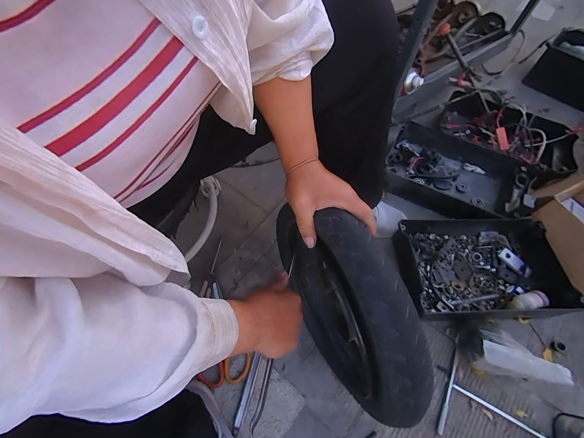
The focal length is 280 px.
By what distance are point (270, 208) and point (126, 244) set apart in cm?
55.3

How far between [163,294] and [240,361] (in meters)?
0.345

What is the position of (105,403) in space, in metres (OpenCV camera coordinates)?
(-0.141, 0.140, 0.205)

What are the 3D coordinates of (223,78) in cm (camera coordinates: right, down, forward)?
(-5.4, -10.9, 21.5)

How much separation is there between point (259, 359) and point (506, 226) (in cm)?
64.9

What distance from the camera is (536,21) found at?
146.7cm

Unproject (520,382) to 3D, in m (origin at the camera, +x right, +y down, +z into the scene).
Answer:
(0.460, 0.331, 0.565)

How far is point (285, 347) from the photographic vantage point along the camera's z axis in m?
0.351

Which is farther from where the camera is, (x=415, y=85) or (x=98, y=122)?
(x=415, y=85)

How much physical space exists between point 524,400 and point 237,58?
770 mm

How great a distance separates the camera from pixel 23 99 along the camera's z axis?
138 mm

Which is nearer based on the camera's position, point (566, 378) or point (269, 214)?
point (566, 378)

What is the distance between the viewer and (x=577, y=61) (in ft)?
3.155

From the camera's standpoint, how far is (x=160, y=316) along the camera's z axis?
0.786ft

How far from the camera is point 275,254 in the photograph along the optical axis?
0.679 m

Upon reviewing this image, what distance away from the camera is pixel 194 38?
0.184 m

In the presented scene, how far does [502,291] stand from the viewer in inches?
25.33

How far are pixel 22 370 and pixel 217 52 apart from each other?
0.787 feet

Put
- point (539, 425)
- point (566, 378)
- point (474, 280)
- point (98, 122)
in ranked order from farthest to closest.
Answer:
point (474, 280) > point (539, 425) > point (566, 378) > point (98, 122)

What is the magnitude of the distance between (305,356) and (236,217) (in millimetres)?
368

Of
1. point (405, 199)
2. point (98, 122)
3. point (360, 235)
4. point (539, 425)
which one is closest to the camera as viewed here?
point (98, 122)

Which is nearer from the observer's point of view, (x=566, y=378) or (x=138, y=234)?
(x=138, y=234)

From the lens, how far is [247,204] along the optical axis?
0.742 metres
